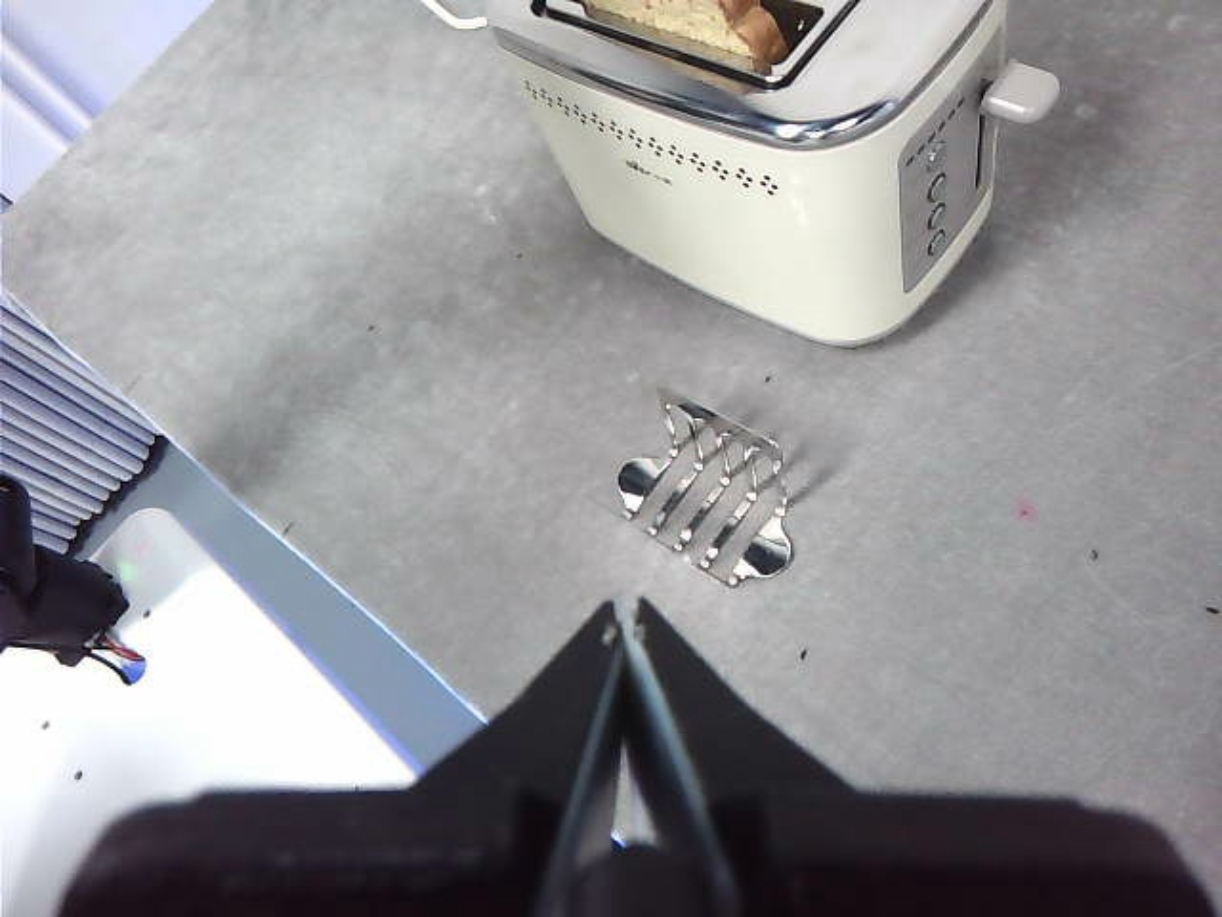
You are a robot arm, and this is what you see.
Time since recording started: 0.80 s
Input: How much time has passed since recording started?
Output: 0.80 s have passed since recording started.
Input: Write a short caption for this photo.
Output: A robot gripper reaches toward a metal rack beside a cream toaster on a grey surface.
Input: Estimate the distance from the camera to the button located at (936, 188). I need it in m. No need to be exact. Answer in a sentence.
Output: The distance from the camera to the button located at (936, 188) is 0.41 m.
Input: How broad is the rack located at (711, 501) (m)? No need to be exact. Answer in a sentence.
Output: The width of the rack located at (711, 501) is 0.10 m.
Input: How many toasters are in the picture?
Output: Just one
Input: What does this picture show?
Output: It shows a grey tabletop with a cream toaster holding bread and a small shiny metal rack, seen from above a dark gripper.
